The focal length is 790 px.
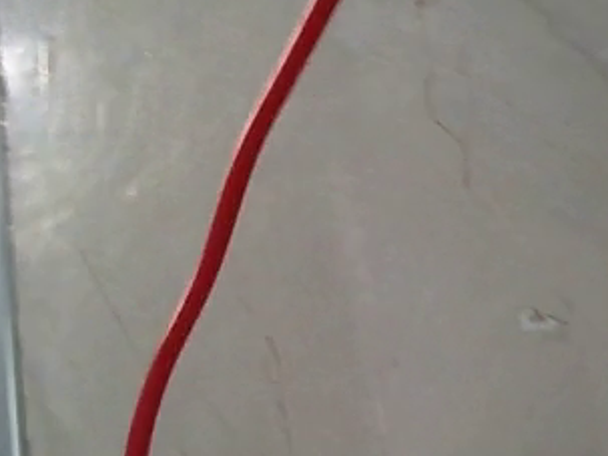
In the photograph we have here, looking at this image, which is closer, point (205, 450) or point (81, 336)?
point (205, 450)

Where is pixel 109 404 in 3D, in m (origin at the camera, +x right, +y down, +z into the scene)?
(-0.056, 0.052, 0.233)

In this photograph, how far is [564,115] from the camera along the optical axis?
0.182m

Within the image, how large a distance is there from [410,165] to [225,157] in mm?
57

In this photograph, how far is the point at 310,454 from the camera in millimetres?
197

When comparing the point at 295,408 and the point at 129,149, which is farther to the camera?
the point at 129,149

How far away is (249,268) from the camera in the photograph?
21.8 cm

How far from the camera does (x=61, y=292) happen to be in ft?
0.827

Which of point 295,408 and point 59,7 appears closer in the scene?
point 295,408

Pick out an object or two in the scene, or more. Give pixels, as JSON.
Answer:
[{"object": "red cable", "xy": [201, 290]}]

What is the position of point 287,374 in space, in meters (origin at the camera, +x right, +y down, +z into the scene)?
(-0.004, 0.038, 0.205)

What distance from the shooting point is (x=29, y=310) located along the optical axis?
0.258 m

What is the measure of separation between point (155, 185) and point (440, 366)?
0.344ft

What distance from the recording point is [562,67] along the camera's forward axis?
0.185 metres

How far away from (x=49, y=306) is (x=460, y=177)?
0.449ft

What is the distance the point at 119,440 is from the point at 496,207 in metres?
0.126

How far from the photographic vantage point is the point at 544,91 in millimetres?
186

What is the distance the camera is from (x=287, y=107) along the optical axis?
0.732ft
